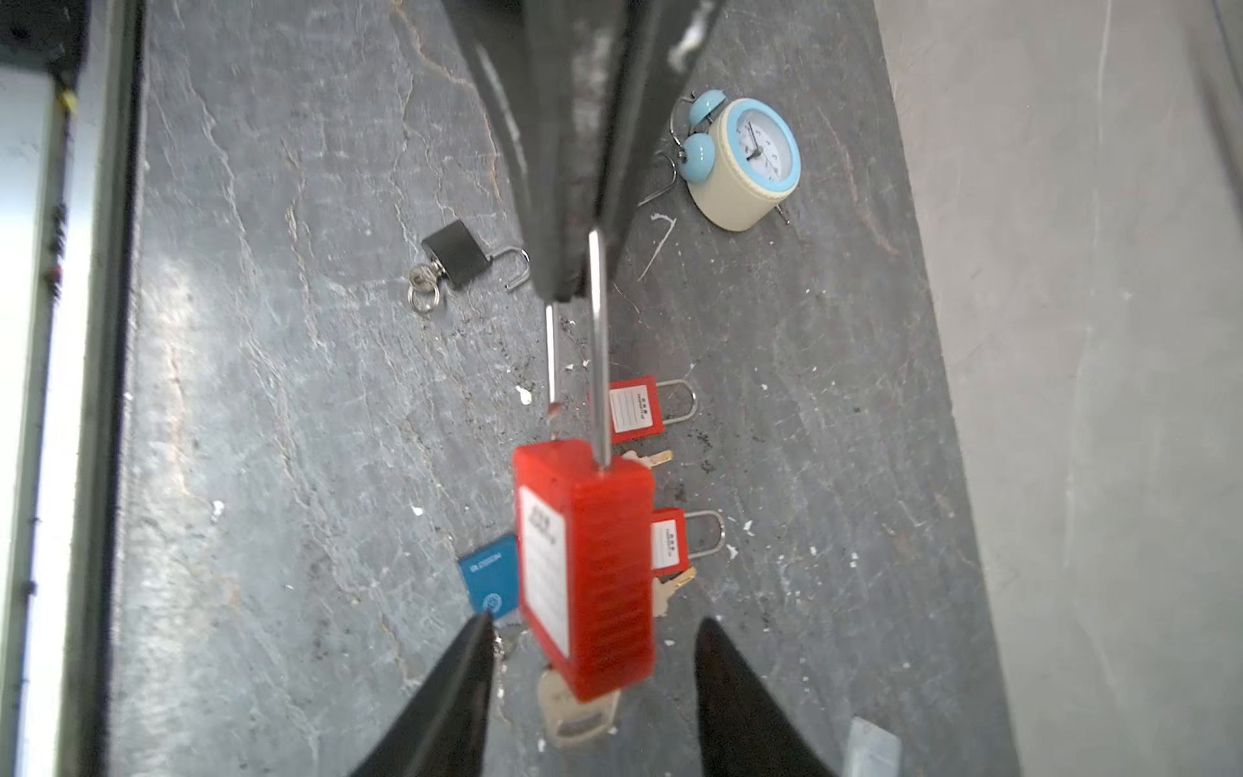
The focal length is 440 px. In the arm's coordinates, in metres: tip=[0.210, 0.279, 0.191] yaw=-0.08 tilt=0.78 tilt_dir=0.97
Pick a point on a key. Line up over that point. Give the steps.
Key: at (667, 594)
Spot straight below the gripper: (589, 636)
Gap right in the image ≈ 0.150 m
Gap up in the image ≈ -0.045 m, ignoring height (the point only appears above the landing spot because of the viewpoint)
Image right, in the arm's axes = (cos(yaw), sin(yaw)) = (cos(-0.08), sin(-0.08)) = (0.997, -0.080)
Image up, in the arm's axes = (-sin(yaw), cos(yaw)) = (0.080, 0.997)
Move = gap right · image right + gap up · image up = 0.150 · (0.997, -0.080) + (-0.045) · (0.080, 0.997) = (0.146, -0.057) m
Goal = tip + move = (0.210, 0.279) + (0.146, -0.057) = (0.356, 0.222) m
Distance to move = √(0.146² + (-0.057)²) = 0.157 m
Already lined up (within 0.02 m)? 0.157 ≥ 0.02, so no
